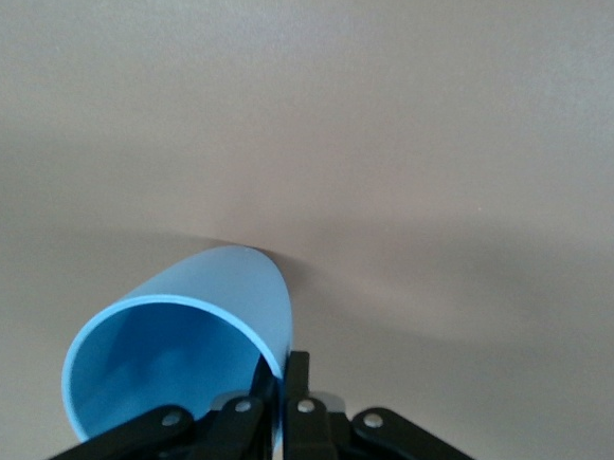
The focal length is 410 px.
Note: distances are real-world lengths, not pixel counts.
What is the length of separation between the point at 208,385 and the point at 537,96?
0.221 m

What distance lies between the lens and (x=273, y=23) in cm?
20.4

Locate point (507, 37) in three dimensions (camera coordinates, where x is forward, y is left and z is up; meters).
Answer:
(0.197, -0.098, 0.094)

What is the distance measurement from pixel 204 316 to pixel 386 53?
0.573 ft

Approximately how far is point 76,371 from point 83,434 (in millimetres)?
24

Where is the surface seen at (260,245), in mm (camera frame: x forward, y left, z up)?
(236, 26, -9)

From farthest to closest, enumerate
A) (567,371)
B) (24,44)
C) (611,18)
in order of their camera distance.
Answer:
(567,371) → (24,44) → (611,18)

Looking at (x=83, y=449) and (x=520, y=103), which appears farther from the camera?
(x=520, y=103)

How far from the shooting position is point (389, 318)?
9.52 inches

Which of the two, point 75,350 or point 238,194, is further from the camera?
point 238,194

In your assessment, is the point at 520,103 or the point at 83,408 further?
the point at 520,103

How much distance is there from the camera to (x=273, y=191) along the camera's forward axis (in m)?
0.227

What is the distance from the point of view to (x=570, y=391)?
24.5 cm

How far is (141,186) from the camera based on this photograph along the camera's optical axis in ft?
0.763

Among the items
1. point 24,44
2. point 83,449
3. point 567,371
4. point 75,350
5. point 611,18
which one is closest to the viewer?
point 83,449

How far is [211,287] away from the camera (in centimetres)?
15.3

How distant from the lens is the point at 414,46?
0.660 ft

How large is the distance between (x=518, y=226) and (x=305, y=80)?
5.47 inches

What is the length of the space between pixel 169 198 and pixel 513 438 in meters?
0.259

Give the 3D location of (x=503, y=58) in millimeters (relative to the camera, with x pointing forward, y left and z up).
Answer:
(199, -97, 85)

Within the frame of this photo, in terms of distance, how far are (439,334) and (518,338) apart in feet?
0.151

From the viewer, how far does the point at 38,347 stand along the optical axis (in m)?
0.268

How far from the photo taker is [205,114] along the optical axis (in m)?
0.219
